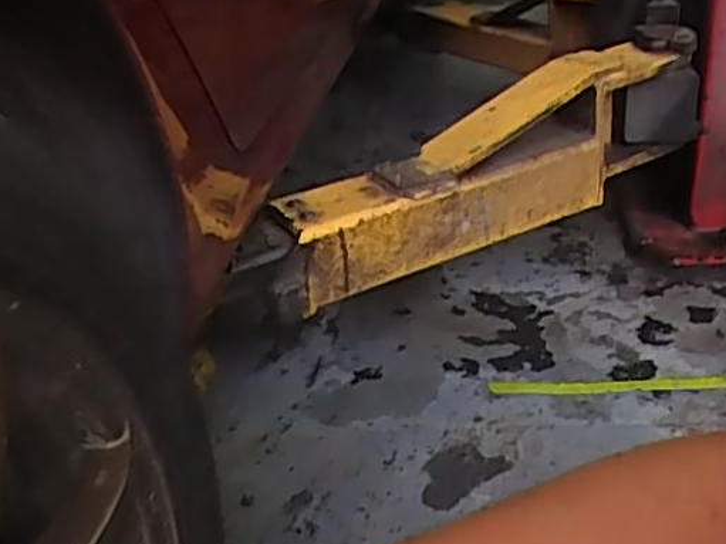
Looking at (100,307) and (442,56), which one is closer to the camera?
(100,307)

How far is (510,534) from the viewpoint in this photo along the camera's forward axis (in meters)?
0.29

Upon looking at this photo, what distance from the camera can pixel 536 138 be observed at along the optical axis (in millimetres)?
993

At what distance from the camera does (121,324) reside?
476 millimetres

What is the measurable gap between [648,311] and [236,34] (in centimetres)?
86.8

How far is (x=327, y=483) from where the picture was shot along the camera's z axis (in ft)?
2.88

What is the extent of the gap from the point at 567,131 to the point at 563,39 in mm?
502

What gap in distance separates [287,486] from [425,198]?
13.40 inches

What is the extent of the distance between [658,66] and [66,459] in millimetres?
849

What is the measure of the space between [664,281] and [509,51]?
0.62 meters

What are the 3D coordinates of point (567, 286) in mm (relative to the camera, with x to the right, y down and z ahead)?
(287, 20, 1158)

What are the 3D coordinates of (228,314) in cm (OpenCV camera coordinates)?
(-13.5, 4.3, 88.1)

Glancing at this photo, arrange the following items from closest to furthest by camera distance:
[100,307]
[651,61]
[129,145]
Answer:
[100,307], [129,145], [651,61]

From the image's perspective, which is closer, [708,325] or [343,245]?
[343,245]

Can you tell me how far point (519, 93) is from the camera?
1.00m

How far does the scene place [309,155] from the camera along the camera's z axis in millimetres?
1640

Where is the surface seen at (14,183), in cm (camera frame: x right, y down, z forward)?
(-14.4, -3.7, 37.7)

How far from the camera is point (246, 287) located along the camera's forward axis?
878 mm

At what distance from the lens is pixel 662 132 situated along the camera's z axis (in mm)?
1091

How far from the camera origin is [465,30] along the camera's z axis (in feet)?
5.37

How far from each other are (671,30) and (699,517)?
90.0 centimetres

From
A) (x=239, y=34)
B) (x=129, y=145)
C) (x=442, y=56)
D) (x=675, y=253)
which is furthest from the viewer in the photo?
(x=442, y=56)
